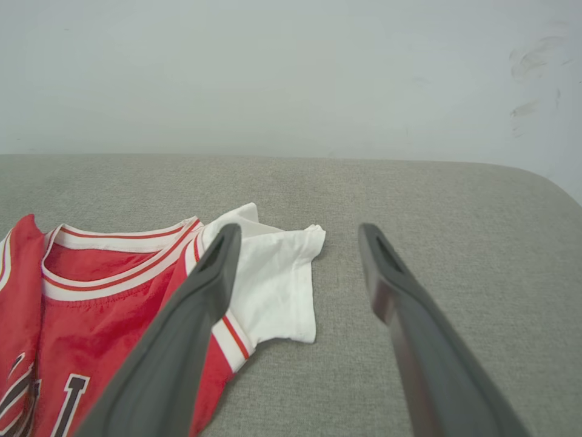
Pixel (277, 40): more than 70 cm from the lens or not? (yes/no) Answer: No.
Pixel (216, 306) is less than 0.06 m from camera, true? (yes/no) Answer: No.
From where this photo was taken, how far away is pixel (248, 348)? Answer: About 20.4 cm from the camera.
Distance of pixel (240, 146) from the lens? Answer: Pixel (240, 146) sits about 64.1 cm away.
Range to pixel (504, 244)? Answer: It's 29.5 cm away.
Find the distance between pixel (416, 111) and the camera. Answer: It's roughly 55.9 cm from the lens.
